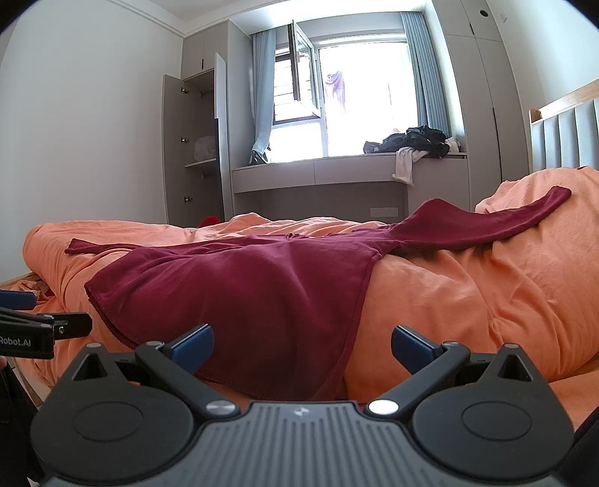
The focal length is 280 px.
Ranking the spot at (165, 137) and the spot at (262, 373) by distance from the camera, which comes out farther? Answer: The spot at (165, 137).
Tell me if the spot at (385, 339) is farther away than the spot at (242, 173). Return a boolean. Answer: False
For this image, determine the depth of the spot at (398, 91). In centimeters, please. Answer: 229 cm.
From the viewpoint of this shot, is the spot at (511, 308) under 51 cm away? Return a boolean. Answer: True
